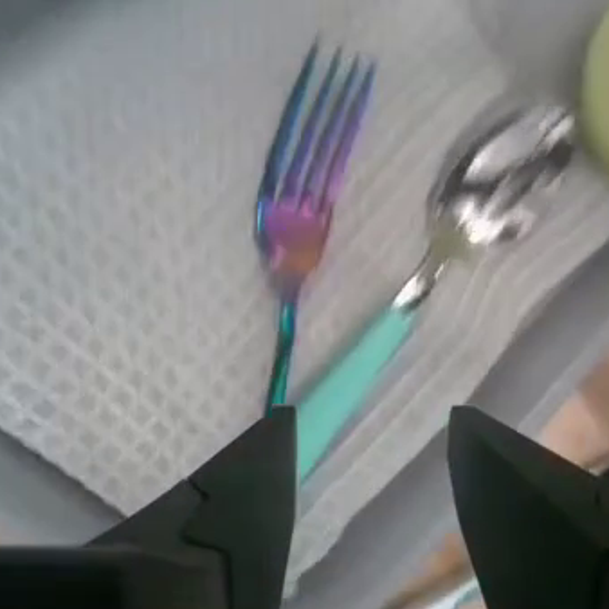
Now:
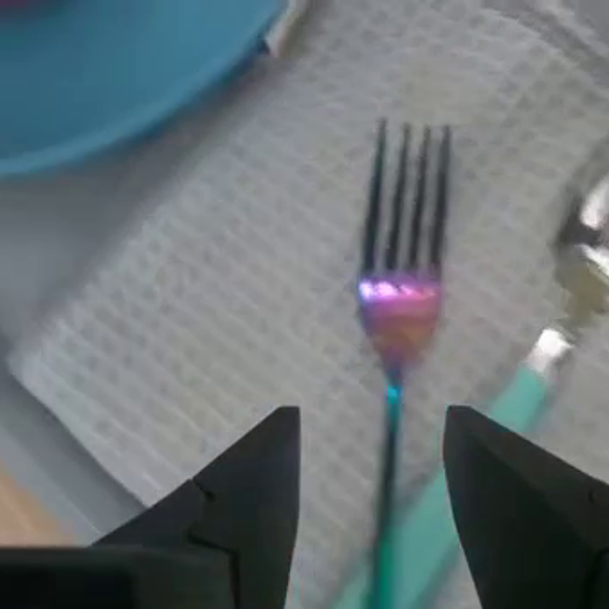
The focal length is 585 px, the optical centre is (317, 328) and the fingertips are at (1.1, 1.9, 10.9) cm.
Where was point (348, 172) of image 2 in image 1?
[262, 77]
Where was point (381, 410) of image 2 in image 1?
[270, 333]
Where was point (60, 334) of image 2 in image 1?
out of view
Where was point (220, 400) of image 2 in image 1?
[99, 313]
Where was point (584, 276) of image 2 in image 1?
[453, 224]
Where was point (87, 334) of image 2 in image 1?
out of view
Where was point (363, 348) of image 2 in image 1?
[256, 269]
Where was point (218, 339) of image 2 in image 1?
[98, 241]
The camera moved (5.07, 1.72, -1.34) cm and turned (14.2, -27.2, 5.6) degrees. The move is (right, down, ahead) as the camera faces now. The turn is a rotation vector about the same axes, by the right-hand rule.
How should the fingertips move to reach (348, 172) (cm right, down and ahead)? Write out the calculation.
In image 1: (262, 77)
Lens distortion: small
With the camera's turn undone = (262, 77) rotated by (-14.2, 27.2, -5.6) degrees = (528, 220)
Shift in x = 528 - 348 = 180 px
Pixels from centre = 528 - 317 = 211 px
Depth = (focal length * move right - pixels from centre * move ahead) / shift = (585 * 5.07 - 211 * (-1.34)) / 180 = (2965.95 - (-282.74)) / 180 = 3248.69 / 180 = 18.0 cm
Right of the camera = (x - centre x) * depth / focal length = (348 - 317) * 18.0 / 585 = 1.0 cm
Down from the camera = (y - centre y) * depth / focal length = (172 - 328) * 18.0 / 585 = -4.8 cm
Offset = (right, down, depth) - fingertips = (1.0, -4.8, 18.0) - (1.1, 1.9, 10.9) = (-0.1, -6.7, 7.1) cm
Is that point where the fingertips would close? no
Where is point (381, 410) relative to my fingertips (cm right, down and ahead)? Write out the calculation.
In image 1: (270, 333)
Lens distortion: small
With the camera's turn undone = (270, 333) rotated by (-14.2, 27.2, -5.6) degrees = (574, 481)
Shift in x = 574 - 381 = 193 px
Pixels from centre = 574 - 317 = 257 px
Depth = (focal length * move right - pixels from centre * move ahead) / shift = (585 * 5.07 - 257 * (-1.34)) / 193 = (2965.95 - (-344.38)) / 193 = 3310.33 / 193 = 17.2 cm
Right of the camera = (x - centre x) * depth / focal length = (381 - 317) * 17.2 / 585 = 1.9 cm
Down from the camera = (y - centre y) * depth / focal length = (410 - 328) * 17.2 / 585 = 2.4 cm
Offset = (right, down, depth) - fingertips = (1.9, 2.4, 17.2) - (1.1, 1.9, 10.9) = (0.8, 0.5, 6.3) cm
Is that point where the fingertips would close? no
